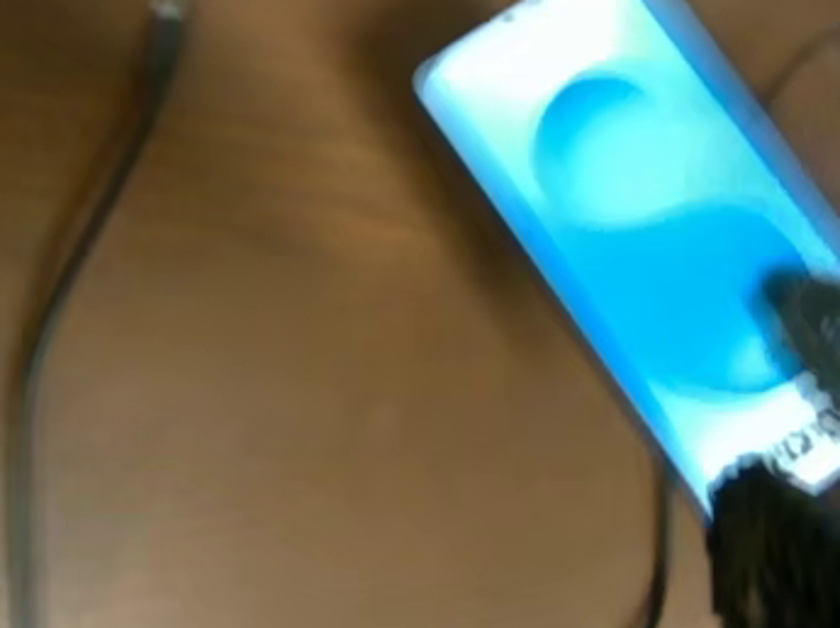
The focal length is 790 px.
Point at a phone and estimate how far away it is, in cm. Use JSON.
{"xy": [585, 96], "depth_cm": 22.0}
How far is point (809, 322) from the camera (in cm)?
20.6
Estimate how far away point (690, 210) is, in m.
0.216
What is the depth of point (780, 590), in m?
0.083
